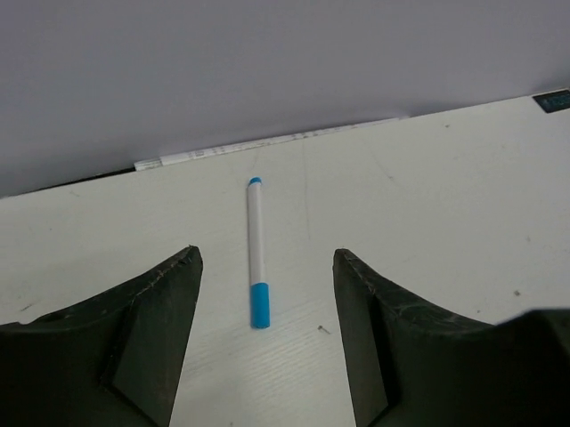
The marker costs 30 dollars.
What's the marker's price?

The marker costs 30 dollars.

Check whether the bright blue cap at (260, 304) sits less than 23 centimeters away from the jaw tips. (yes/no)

Yes.

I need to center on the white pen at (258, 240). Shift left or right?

Left.

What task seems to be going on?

The gripper seems to be getting ready to pick up the marker from the table.

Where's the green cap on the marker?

The marker's cap is blue, not green, and it's at the end nearer the gripper.

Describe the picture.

A white marker with a blue cap lies on a pale tabletop between two dark gripper fingers, with a grey surface behind.

